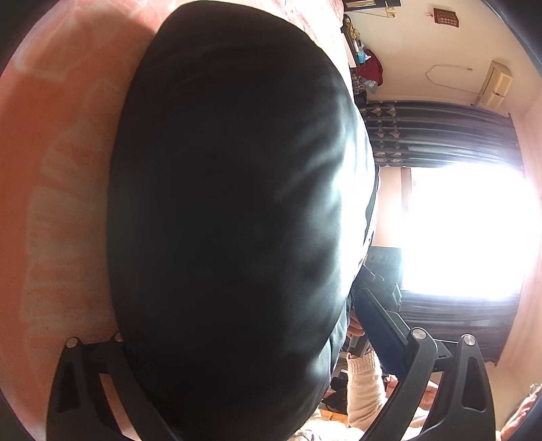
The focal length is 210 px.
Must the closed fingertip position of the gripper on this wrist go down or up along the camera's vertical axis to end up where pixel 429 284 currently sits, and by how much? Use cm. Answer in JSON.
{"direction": "down", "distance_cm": 62.6}

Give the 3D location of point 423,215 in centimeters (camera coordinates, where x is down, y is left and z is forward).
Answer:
(-17.4, -182.5, 198.8)

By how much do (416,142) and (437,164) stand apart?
362mm

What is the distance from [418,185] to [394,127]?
2.545 ft

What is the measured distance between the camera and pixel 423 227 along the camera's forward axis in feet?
6.554

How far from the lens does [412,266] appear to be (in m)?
2.074

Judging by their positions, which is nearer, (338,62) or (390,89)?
(338,62)

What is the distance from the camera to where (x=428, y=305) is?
188.5 centimetres

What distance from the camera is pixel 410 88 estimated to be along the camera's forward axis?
64.79 inches

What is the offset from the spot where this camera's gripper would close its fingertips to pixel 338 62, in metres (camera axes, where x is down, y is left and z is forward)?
(-0.561, -0.215, 0.341)

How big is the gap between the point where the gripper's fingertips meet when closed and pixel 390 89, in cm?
285.5

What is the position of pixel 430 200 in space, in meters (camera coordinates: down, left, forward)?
(-0.357, -1.909, 1.928)

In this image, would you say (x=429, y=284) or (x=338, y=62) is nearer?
(x=338, y=62)

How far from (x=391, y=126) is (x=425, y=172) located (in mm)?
701

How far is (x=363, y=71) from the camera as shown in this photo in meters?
1.414

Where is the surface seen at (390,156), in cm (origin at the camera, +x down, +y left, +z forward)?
(-87.7, -143.1, 207.5)

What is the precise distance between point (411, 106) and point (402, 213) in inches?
55.97

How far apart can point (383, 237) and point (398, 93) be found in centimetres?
187.4

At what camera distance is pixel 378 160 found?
215.2 centimetres

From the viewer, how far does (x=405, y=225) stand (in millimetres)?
2088

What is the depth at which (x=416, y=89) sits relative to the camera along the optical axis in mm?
1618

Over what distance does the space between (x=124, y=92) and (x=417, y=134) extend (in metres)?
2.789

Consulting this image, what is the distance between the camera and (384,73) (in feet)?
5.213
